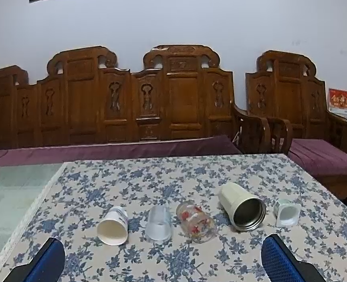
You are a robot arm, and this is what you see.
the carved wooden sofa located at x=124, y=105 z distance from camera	1.634 metres
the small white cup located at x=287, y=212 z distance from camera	0.555 metres
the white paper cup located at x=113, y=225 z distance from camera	0.500 metres
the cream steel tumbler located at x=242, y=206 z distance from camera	0.572 metres
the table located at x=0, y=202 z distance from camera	0.668 metres
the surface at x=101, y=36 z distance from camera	1.575 metres
